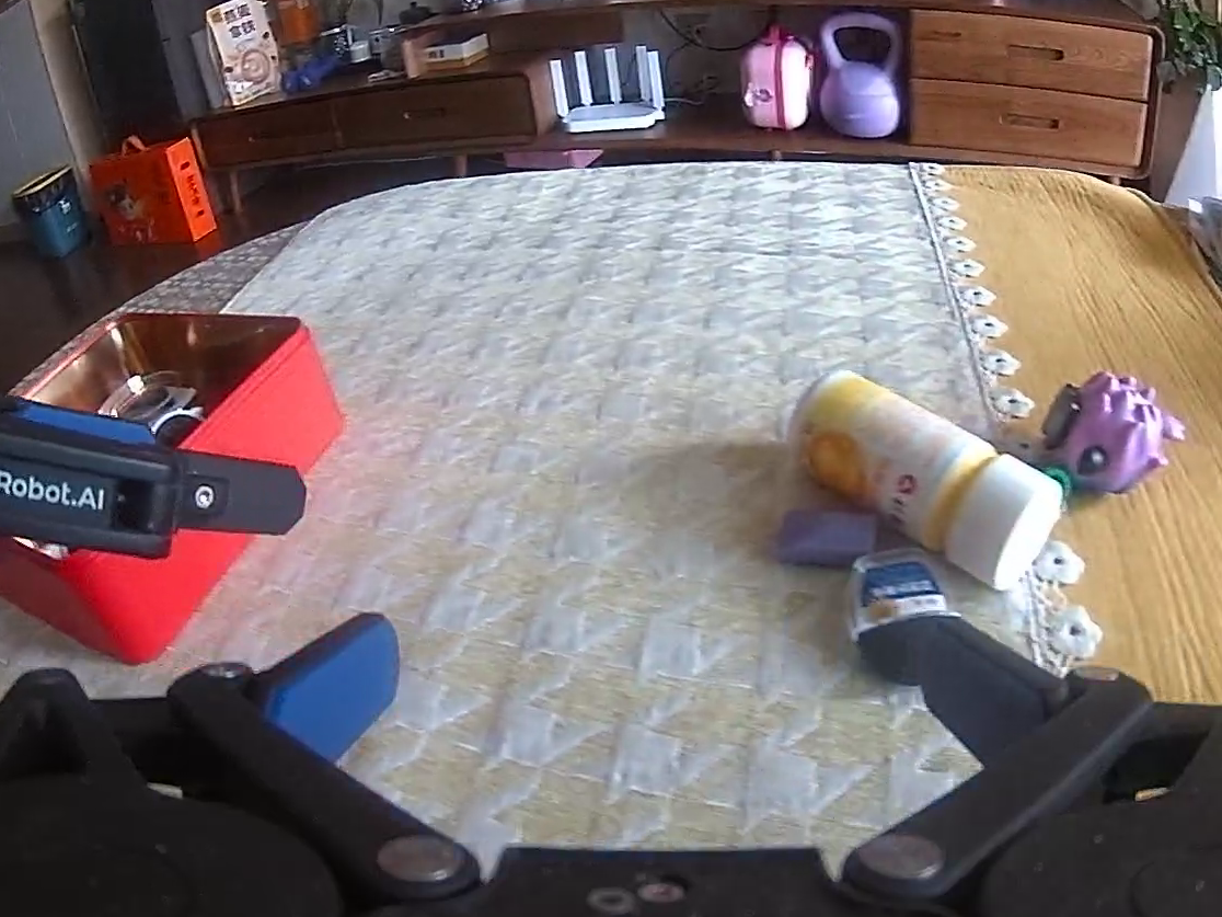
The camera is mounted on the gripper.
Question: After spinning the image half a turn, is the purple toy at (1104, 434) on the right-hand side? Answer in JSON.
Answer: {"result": "no"}

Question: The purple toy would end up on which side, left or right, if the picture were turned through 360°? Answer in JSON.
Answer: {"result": "right"}

